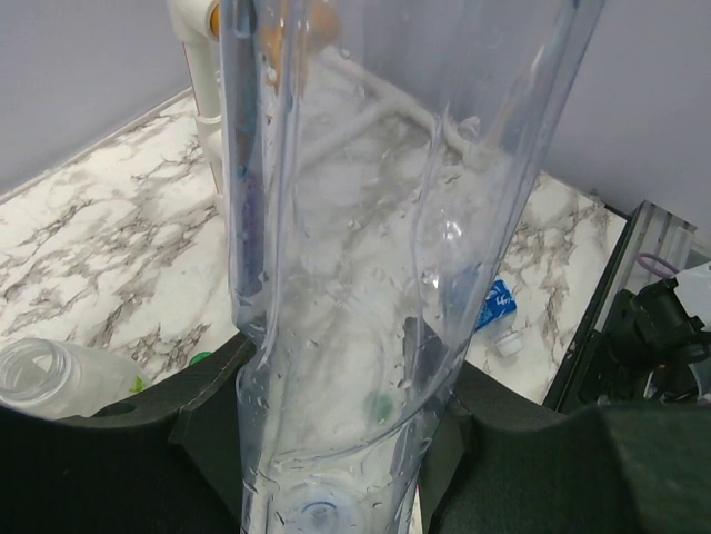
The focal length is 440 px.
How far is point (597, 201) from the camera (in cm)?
73.5
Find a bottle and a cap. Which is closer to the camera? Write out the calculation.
Bottle: at (50, 378), depth: about 26.1 cm
Cap: at (509, 344), depth: about 53.6 cm
Compare the depths: 26.1 < 53.6
Answer: bottle
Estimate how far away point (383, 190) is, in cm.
8.0
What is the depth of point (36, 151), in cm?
58.8
